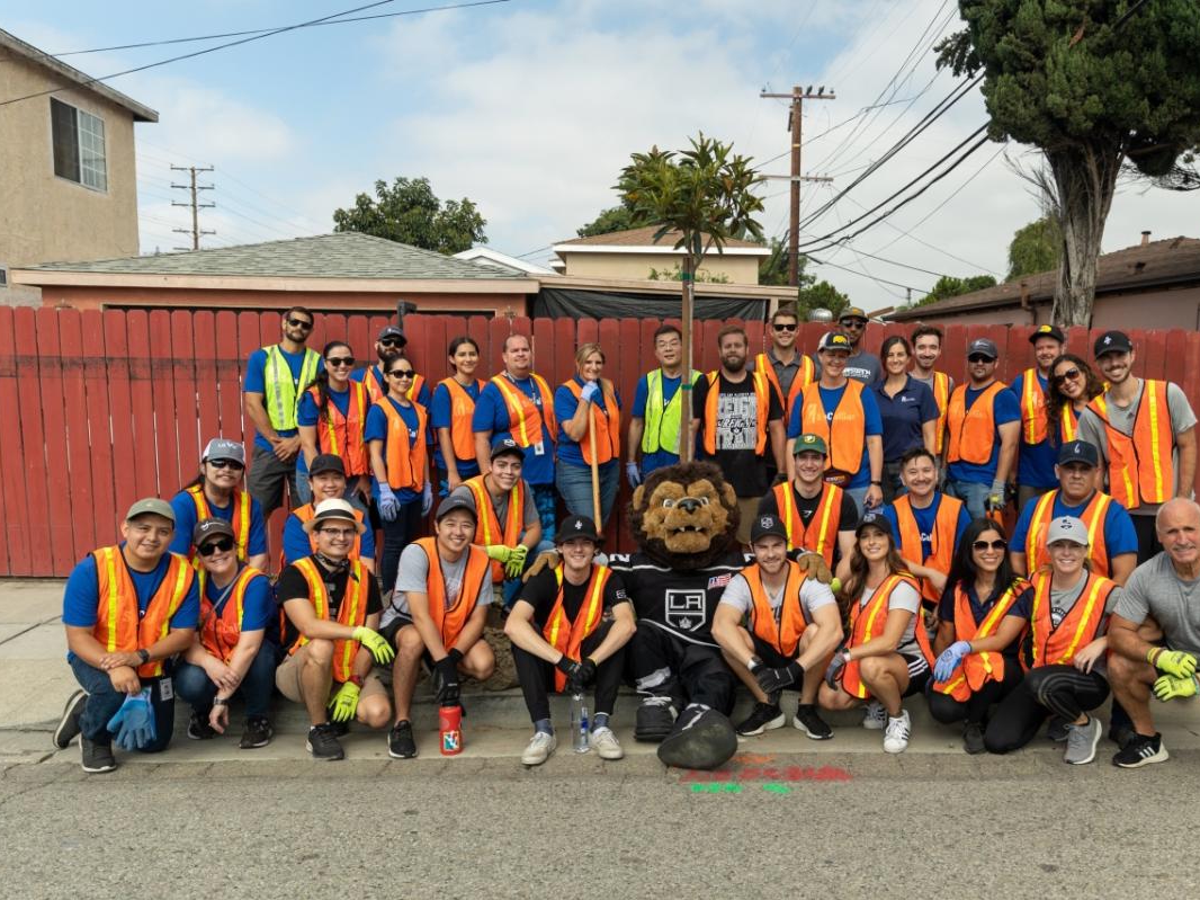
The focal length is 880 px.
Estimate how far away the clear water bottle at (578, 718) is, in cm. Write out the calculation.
Edge pixels: (579, 691), (581, 753)
Actual size ~ 31.0 cm
Apparent size = sqrt((581 - 579)**2 + (753 - 691)**2) = 62 px
Depth = focal length * actual size / apparent size = 880 * 31.0 / 62 = 440.0 cm
